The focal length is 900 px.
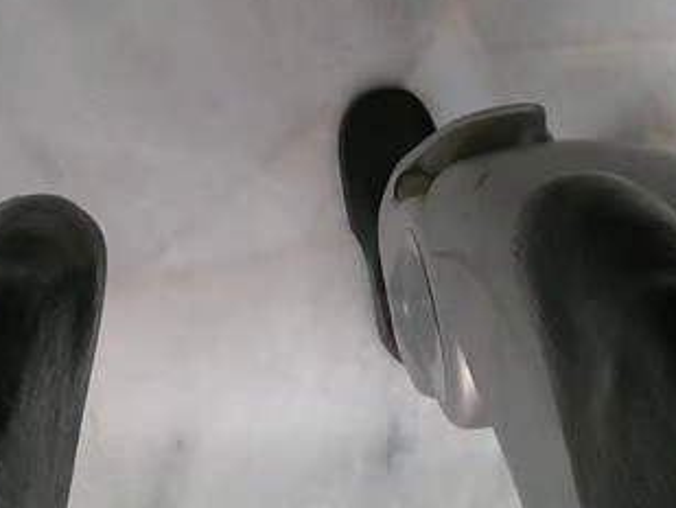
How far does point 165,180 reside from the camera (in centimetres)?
60.8

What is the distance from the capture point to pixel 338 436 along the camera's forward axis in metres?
0.656

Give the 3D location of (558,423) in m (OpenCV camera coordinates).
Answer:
(0.023, 0.018, 0.097)

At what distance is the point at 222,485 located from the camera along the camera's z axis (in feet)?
2.172

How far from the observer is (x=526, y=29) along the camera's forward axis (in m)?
0.595

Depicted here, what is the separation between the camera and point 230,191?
0.612 meters

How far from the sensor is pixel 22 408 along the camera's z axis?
2.59 inches

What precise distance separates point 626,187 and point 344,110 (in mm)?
510

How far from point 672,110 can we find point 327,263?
25.2cm

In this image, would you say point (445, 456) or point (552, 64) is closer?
point (552, 64)

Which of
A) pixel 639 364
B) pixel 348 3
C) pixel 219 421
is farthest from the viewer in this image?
pixel 219 421

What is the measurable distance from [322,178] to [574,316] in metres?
0.526

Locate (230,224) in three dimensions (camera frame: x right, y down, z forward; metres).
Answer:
(-0.075, -0.021, 0.617)

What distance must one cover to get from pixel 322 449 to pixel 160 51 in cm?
30.4

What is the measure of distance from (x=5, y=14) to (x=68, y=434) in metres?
0.559

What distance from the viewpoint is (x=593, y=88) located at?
1.991 ft

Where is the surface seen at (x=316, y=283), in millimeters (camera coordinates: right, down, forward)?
(-16, 20, 630)

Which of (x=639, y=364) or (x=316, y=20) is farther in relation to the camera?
(x=316, y=20)

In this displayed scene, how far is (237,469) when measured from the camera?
2.164ft

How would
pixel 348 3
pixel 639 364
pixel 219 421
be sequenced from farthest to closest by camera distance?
pixel 219 421
pixel 348 3
pixel 639 364

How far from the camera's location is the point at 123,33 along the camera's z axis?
1.915ft

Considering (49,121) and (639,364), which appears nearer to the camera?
(639,364)

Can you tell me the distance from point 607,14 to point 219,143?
10.60 inches
